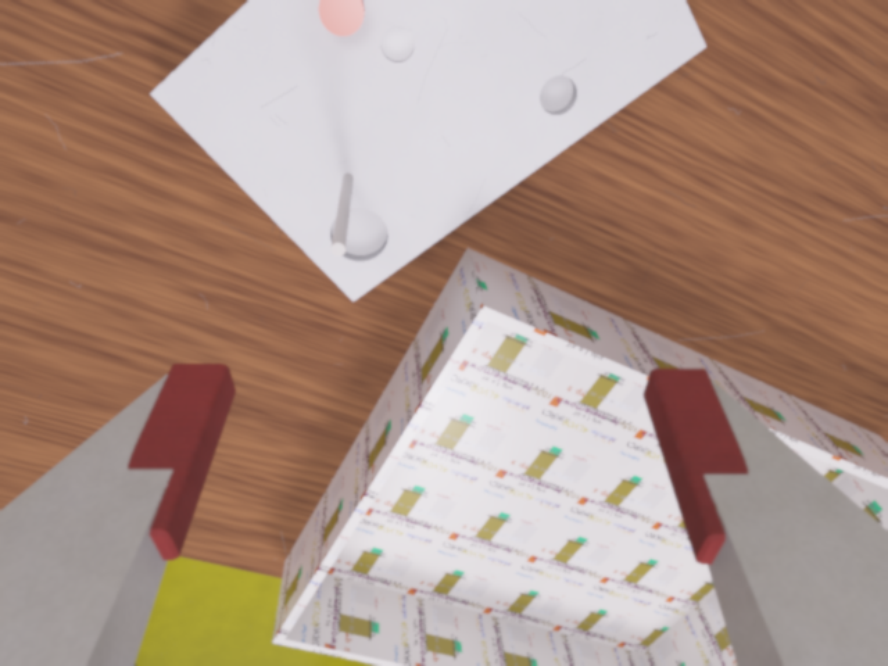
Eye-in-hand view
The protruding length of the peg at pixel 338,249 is 67 millimeters.
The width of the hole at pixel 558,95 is 15 millimeters.
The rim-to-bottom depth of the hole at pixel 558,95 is 7 millimeters.
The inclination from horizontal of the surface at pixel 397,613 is 90 deg.
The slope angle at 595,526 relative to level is 0 deg.
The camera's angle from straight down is 33 deg.
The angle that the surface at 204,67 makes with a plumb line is 90 deg.
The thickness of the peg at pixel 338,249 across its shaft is 5 millimeters.
